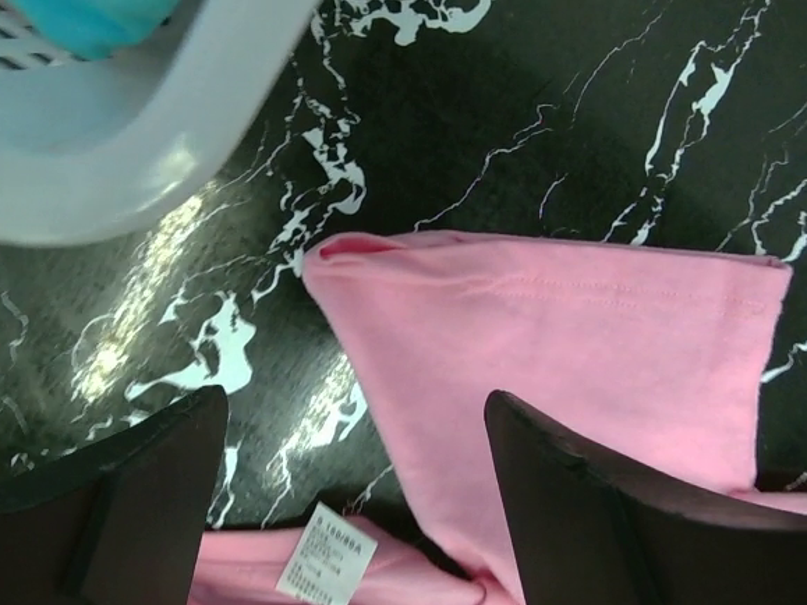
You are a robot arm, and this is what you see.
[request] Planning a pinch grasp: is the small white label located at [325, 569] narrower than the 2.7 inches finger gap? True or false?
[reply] true
